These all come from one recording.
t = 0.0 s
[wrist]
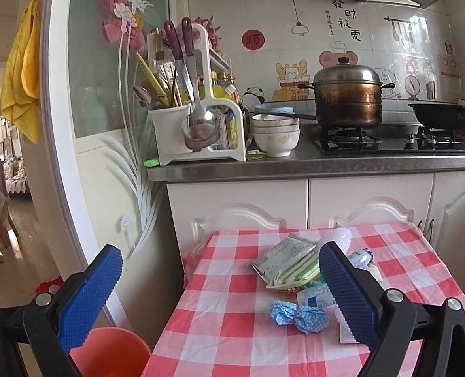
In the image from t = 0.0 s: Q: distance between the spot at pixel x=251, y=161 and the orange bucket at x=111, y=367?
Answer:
655 mm
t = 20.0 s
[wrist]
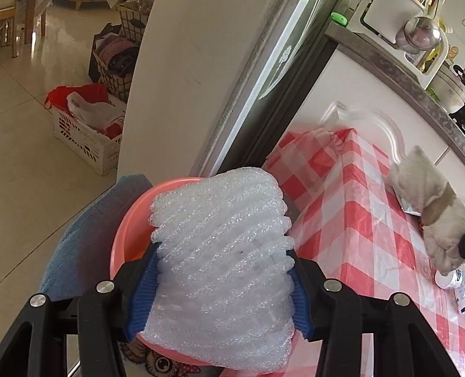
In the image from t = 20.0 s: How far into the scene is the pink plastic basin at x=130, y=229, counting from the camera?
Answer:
230 mm
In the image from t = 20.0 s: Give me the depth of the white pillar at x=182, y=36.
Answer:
316 mm
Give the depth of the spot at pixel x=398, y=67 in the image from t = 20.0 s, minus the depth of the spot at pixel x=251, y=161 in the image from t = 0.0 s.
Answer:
-206 mm
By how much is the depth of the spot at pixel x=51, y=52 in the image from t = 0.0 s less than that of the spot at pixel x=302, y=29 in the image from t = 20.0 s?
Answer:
122 mm
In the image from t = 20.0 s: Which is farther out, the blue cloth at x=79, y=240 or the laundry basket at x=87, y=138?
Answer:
the laundry basket
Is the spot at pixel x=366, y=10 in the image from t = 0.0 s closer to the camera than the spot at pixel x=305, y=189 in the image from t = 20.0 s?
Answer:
no
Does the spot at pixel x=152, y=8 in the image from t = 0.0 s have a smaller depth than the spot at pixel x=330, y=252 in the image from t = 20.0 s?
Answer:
no
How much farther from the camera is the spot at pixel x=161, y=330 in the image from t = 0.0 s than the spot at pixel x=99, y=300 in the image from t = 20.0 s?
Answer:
713 mm
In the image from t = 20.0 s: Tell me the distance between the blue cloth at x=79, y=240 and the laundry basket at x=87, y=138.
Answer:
719 mm
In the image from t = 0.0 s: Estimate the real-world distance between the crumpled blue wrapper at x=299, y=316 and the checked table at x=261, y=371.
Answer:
106 mm
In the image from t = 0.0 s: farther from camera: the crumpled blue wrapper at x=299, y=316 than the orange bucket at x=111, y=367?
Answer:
no
